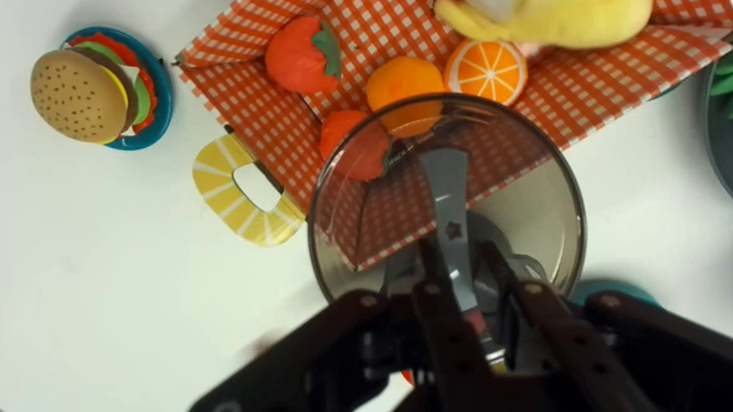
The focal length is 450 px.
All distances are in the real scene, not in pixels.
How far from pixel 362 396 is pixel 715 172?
340mm

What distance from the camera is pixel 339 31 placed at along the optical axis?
1.072 ft

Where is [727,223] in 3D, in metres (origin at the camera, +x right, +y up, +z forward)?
(0.302, -0.014, 0.377)

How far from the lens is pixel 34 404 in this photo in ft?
1.784

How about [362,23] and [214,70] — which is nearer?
[214,70]

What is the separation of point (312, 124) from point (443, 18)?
0.389ft

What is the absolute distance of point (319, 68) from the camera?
0.298 metres

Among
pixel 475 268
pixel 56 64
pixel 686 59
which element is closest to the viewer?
pixel 475 268

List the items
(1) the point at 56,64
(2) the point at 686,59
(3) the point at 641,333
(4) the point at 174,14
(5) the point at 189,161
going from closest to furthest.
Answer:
(3) the point at 641,333 → (2) the point at 686,59 → (1) the point at 56,64 → (4) the point at 174,14 → (5) the point at 189,161

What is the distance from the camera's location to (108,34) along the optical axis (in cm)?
35.1

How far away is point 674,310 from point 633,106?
267mm

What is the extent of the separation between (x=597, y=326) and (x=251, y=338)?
40.9cm

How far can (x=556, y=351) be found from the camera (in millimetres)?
93

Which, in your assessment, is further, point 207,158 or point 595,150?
point 595,150

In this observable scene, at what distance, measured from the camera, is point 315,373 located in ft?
0.314

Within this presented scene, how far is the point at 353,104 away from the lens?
347 mm

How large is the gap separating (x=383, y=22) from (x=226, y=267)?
262 millimetres

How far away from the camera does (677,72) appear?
0.240m

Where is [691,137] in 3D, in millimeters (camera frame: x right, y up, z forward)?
(251, 53, 350)

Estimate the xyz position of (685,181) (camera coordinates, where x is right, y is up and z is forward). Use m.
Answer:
(0.258, 0.020, 0.365)

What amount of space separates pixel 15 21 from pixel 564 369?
45.5 cm

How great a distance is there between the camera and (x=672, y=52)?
0.248 meters
